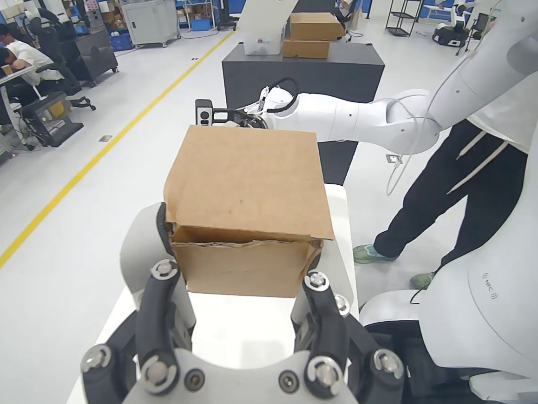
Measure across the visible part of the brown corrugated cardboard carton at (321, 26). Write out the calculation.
Physical span ≈ 22.2 cm
Opposite edges: (290, 26), (341, 26)
Apparent span = 341 - 290 = 51 px
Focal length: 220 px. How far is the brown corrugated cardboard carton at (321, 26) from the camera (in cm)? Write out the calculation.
Depth = focal length * physical span / apparent span = 220 * 22.2 / 51 = 95.8 cm
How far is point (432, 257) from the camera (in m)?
1.309
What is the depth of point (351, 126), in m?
0.481
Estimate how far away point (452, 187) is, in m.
0.818
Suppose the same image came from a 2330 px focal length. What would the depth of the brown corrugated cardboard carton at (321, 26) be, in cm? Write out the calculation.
Depth = focal length * physical span / apparent span = 2330 * 22.2 / 51 = 1014.2 cm
